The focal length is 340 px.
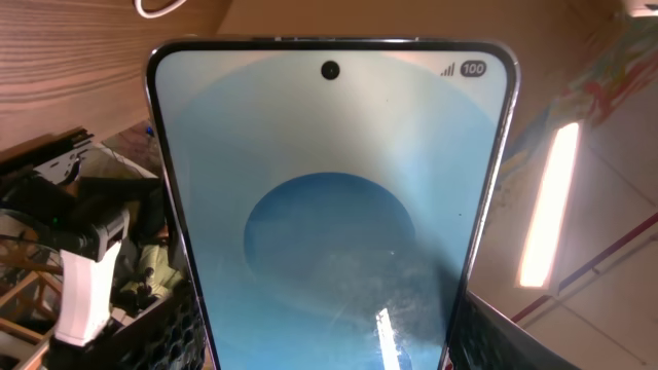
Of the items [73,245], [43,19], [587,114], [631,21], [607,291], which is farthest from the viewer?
[587,114]

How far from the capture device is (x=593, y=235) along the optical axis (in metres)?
2.038

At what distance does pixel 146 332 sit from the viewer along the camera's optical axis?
0.065 m

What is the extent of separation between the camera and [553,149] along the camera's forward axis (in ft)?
7.017

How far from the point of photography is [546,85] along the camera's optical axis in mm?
801

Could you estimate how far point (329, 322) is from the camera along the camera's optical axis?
0.294ft

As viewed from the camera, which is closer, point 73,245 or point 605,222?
point 73,245

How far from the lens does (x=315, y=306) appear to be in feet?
0.286

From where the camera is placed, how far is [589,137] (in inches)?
86.94

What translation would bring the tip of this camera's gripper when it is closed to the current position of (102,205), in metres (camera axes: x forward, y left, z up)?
(0.368, 0.318, 0.007)

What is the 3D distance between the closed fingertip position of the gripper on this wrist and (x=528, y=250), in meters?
2.161

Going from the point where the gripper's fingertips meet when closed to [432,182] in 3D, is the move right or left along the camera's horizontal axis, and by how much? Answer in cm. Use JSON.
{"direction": "right", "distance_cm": 2.3}

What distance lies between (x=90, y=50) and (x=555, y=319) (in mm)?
2607

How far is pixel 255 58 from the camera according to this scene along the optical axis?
61 millimetres

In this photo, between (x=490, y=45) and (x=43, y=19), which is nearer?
(x=490, y=45)

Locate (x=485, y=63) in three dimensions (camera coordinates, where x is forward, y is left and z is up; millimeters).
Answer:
(62, -29, 23)

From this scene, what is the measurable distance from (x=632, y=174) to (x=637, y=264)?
21.17 inches

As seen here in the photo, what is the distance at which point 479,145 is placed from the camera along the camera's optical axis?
6.8 centimetres

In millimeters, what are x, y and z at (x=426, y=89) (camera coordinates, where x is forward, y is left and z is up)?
(64, -18, 18)

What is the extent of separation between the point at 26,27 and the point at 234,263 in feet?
1.397

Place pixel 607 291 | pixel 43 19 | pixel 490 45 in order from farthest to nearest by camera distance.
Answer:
1. pixel 607 291
2. pixel 43 19
3. pixel 490 45

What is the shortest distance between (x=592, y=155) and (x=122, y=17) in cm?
263.9

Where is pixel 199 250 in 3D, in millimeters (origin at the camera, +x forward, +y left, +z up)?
(80, 31, -16)

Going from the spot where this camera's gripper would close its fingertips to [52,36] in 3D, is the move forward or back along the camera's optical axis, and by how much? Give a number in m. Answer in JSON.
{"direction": "forward", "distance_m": 0.280}

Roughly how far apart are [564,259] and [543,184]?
0.505 meters

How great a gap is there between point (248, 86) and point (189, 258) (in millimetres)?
45
